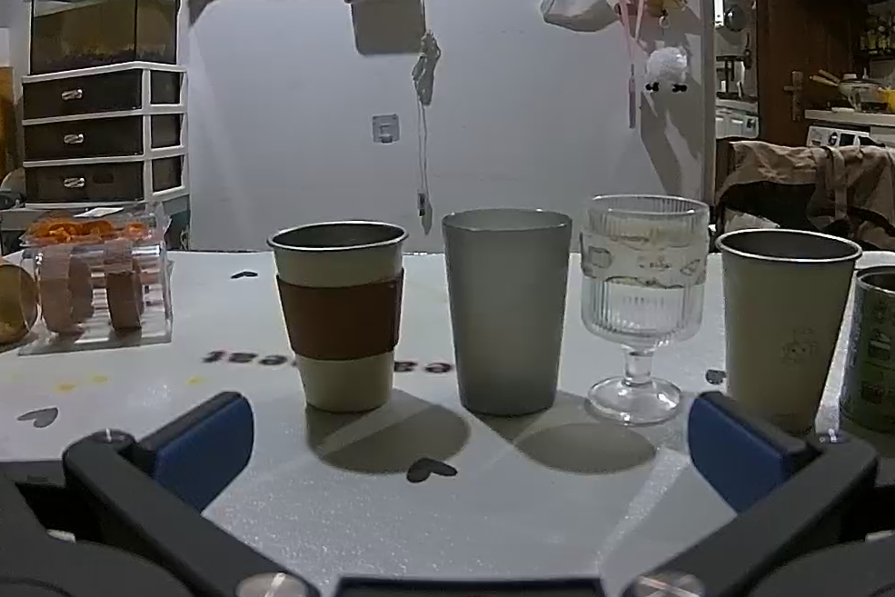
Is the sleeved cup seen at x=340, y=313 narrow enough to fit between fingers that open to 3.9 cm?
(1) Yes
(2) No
2
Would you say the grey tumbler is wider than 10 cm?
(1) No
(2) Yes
1
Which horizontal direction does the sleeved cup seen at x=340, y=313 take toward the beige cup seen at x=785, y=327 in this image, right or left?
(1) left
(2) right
2
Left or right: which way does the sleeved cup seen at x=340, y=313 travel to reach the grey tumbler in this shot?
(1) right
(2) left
1
